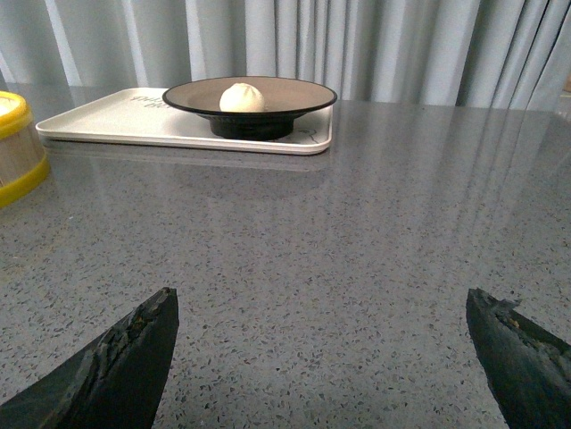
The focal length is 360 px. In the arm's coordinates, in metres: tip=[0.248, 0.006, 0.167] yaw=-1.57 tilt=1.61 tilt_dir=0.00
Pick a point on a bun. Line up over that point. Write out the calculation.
Bun: at (240, 96)
Where the gripper would land: below the picture
Gap right in the picture ≈ -0.065 m
Gap up in the picture ≈ 0.373 m
Picture right, in the arm's axes = (cos(yaw), sin(yaw)) = (cos(-1.57), sin(-1.57)) = (0.001, -1.000)
Picture up, in the arm's axes = (-sin(yaw), cos(yaw)) = (1.000, 0.001)
Move = gap right × picture right + gap up × picture up = -0.065 × (0.001, -1.000) + 0.373 × (1.000, 0.001) = (0.373, 0.065) m
Target = tip + move = (0.248, 0.006) + (0.373, 0.065) = (0.621, 0.071) m
Length of the move = √(0.373² + 0.065²) = 0.379 m
Lined up to begin with (within 0.02 m)? 0.379 ≥ 0.02, so no
